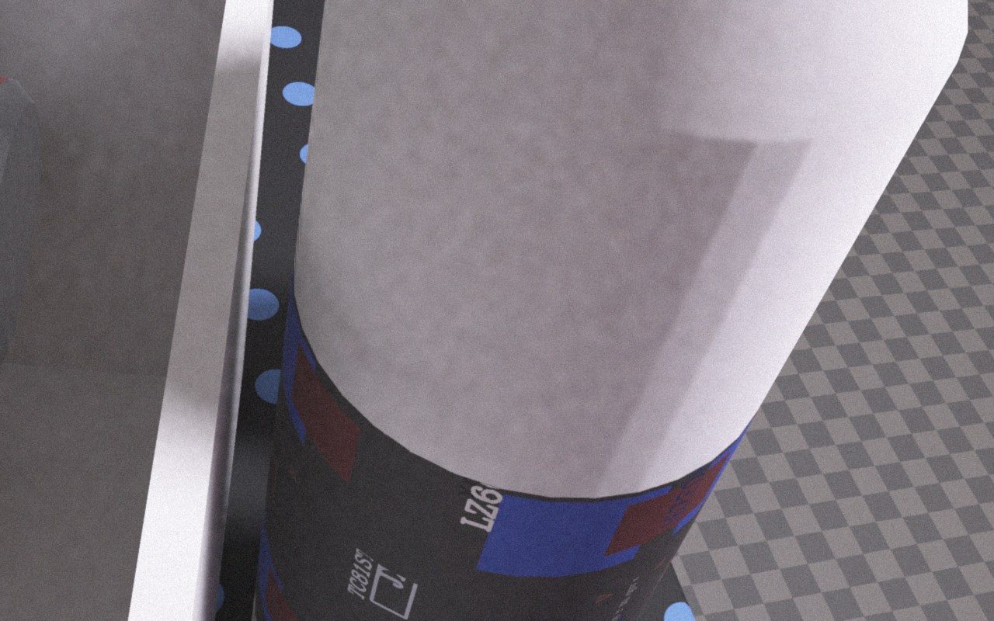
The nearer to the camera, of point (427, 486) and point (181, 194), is point (427, 486).
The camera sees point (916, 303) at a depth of 62.5 in.
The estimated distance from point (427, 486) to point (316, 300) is 1.4 in.
